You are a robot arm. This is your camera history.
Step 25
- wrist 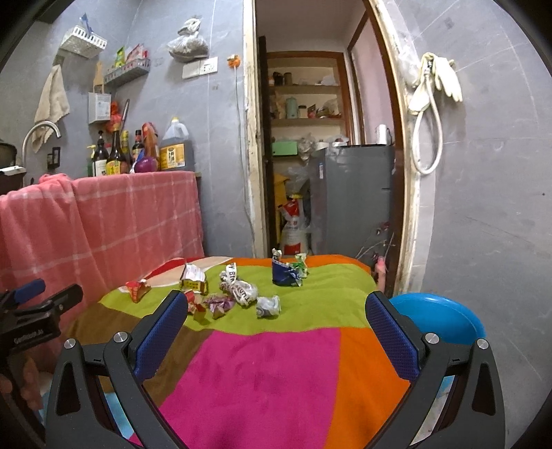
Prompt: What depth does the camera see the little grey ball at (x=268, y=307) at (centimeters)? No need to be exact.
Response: From the look of it, the little grey ball at (x=268, y=307) is 29 cm from the camera.

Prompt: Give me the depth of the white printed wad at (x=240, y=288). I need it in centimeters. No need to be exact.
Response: The white printed wad at (x=240, y=288) has a depth from the camera of 34 cm.

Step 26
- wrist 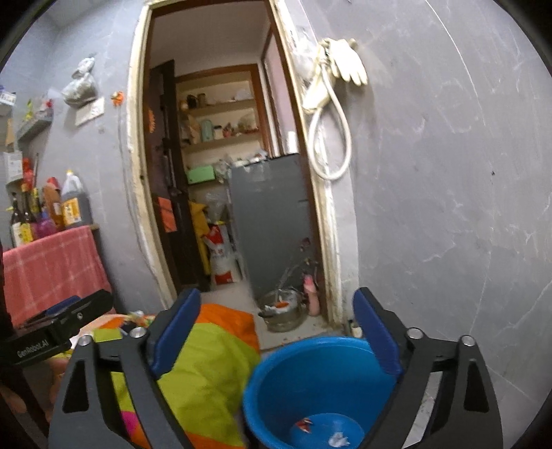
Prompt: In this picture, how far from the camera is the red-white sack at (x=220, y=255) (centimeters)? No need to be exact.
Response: The camera sees the red-white sack at (x=220, y=255) at a depth of 167 cm.

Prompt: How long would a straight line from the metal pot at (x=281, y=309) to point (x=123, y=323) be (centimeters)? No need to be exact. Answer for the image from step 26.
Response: The straight-line distance between the metal pot at (x=281, y=309) and point (x=123, y=323) is 82 cm.

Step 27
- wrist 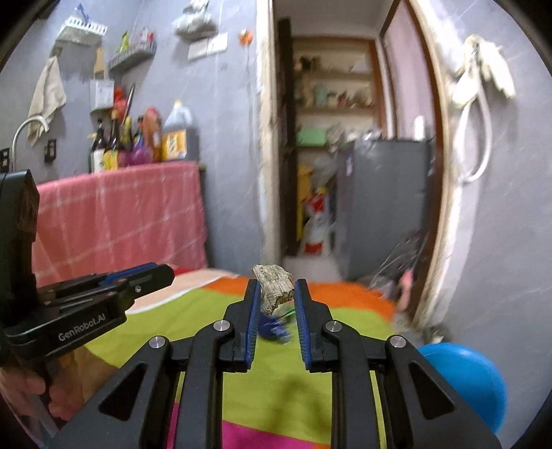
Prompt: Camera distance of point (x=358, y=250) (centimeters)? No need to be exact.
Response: In this image, the depth of point (x=358, y=250) is roughly 109 cm.

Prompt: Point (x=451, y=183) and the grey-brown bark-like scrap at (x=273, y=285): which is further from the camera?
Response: Of point (x=451, y=183) and the grey-brown bark-like scrap at (x=273, y=285), the more remote from the camera is point (x=451, y=183).

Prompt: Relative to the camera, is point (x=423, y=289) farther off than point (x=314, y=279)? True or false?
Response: false

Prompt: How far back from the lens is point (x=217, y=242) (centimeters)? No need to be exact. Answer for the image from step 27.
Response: Point (x=217, y=242) sits 82 cm from the camera.

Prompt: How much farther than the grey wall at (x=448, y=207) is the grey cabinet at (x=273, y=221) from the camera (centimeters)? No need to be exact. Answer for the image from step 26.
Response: Relative to the camera, the grey cabinet at (x=273, y=221) is deeper than the grey wall at (x=448, y=207) by 81 cm.

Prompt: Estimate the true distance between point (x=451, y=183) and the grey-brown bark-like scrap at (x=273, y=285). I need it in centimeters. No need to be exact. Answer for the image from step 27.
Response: The grey-brown bark-like scrap at (x=273, y=285) lies at a distance from point (x=451, y=183) of about 83 cm.

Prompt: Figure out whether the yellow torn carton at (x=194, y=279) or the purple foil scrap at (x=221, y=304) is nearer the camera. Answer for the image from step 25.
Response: Between the purple foil scrap at (x=221, y=304) and the yellow torn carton at (x=194, y=279), the one that comes first in depth is the purple foil scrap.

